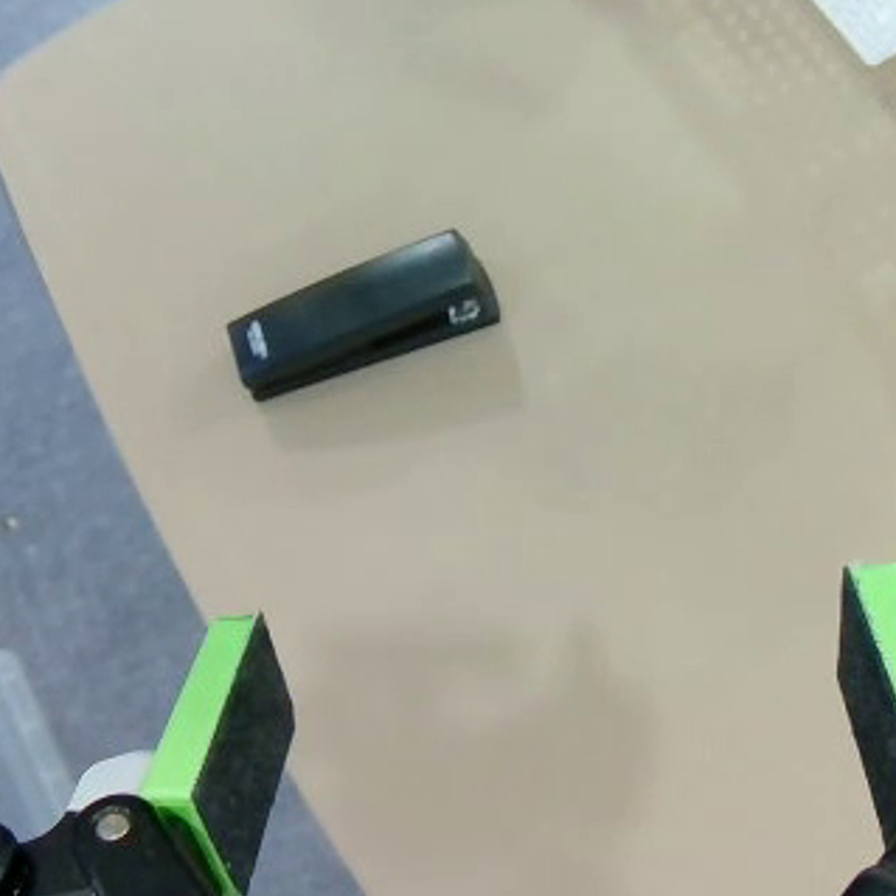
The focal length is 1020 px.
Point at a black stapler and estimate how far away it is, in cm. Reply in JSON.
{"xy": [425, 296], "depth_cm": 42.6}
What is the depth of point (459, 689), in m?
0.423
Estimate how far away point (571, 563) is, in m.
0.437
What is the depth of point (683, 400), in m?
0.456
